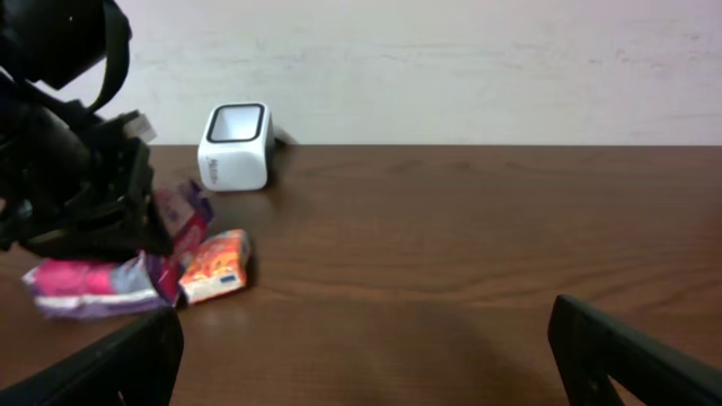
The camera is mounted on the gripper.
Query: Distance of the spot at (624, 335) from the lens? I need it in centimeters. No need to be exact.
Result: 7
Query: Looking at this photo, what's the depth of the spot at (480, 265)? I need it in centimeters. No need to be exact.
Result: 35
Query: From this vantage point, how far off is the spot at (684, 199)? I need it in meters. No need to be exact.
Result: 0.44
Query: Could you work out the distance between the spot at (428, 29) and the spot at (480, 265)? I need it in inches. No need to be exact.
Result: 13
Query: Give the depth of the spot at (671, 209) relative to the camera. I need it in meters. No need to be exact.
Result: 0.42
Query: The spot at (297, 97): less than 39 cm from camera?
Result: no
